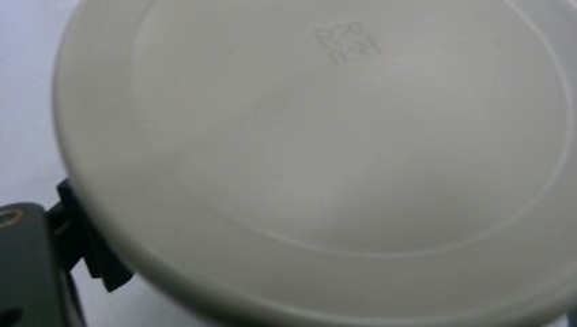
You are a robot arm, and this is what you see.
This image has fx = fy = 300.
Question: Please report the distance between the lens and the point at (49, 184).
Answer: 148 mm

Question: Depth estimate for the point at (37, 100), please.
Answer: 172 mm

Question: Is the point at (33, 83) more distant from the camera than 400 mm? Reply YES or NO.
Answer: NO

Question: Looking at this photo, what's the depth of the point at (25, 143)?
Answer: 158 mm

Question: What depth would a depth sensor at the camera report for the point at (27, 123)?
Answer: 164 mm

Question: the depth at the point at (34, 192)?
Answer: 145 mm

